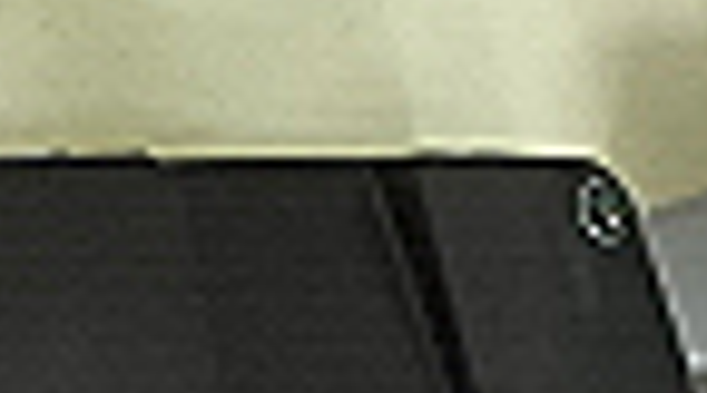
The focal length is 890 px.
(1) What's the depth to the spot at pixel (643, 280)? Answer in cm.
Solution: ~77.0 cm
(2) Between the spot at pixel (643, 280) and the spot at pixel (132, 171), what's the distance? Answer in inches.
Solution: ~17.7 in
